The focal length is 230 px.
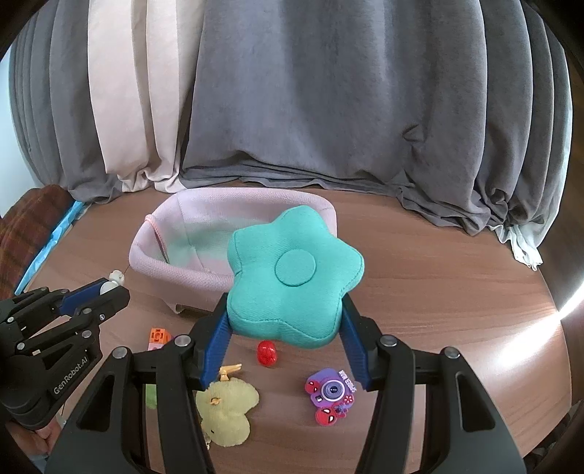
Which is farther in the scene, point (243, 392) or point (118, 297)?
point (243, 392)

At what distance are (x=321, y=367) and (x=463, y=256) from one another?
1.143 feet

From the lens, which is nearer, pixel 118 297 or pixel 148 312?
pixel 118 297

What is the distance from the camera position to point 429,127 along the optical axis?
0.328m

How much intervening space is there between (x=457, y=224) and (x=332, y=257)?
0.456 metres

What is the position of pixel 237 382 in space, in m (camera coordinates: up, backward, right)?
(-0.143, -0.183, -0.048)

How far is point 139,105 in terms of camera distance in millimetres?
351

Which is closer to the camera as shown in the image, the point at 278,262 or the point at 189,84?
the point at 278,262

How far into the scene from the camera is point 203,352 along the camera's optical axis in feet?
0.224

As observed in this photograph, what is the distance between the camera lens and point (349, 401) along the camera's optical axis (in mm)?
178

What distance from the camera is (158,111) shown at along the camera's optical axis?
36.0 cm

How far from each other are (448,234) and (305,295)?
1.453ft

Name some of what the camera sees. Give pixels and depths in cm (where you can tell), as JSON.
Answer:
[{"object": "table", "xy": [529, 328]}, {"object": "teal star cushion", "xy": [292, 281], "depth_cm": 10.6}]

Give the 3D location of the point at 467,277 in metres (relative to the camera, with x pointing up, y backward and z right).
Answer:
(-0.074, -0.302, 0.327)

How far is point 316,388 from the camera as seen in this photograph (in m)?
0.193

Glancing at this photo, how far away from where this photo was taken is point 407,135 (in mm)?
392

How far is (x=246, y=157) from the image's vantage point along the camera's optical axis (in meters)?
0.486

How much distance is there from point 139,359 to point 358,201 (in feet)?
1.569
